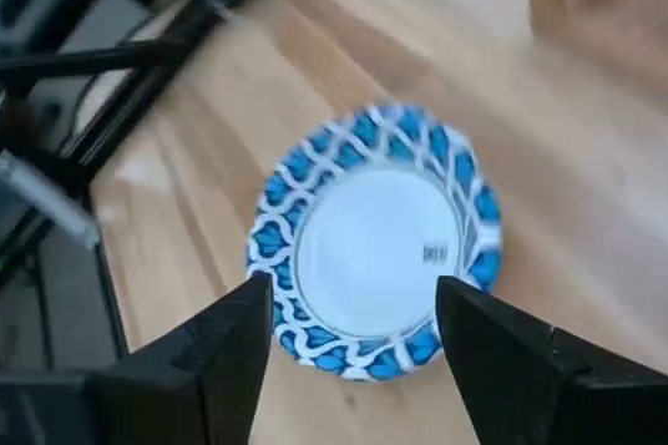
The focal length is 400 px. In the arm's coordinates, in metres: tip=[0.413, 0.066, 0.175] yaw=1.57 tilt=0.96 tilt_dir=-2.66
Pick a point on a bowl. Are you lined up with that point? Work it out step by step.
Bowl: at (376, 257)
Where the gripper would land, going straight down: (501, 362)
Offset right in the image ≈ -0.062 m
Offset up in the image ≈ 0.070 m
Image right, in the arm's axes = (cos(yaw), sin(yaw)) = (cos(1.57), sin(1.57)) = (0.001, 1.000)
Image up, in the arm's axes = (-sin(yaw), cos(yaw)) = (-1.000, 0.001)
Move = offset right · image right + offset up · image up = -0.062 · (0.001, 1.000) + 0.070 · (-1.000, 0.001) = (-0.070, -0.062) m
New position = tip + move = (0.413, 0.066) + (-0.070, -0.062) = (0.343, 0.004) m
Length of the move = √((-0.070)² + (-0.062)²) = 0.094 m
Lined up (within 0.02 m)? 0.094 ≥ 0.02, so no
